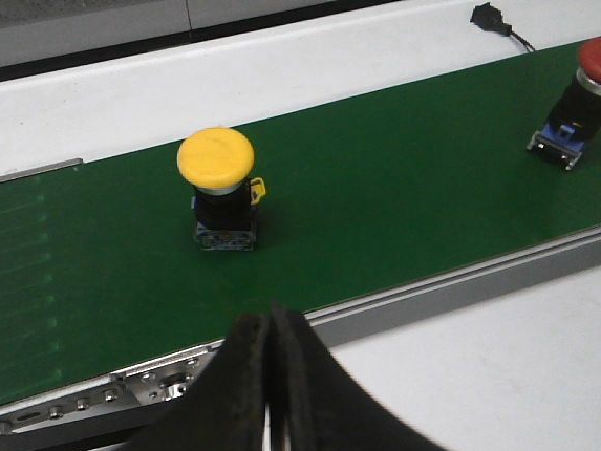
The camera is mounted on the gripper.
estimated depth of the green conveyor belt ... 333 mm
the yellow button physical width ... 36 mm
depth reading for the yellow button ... 242 mm
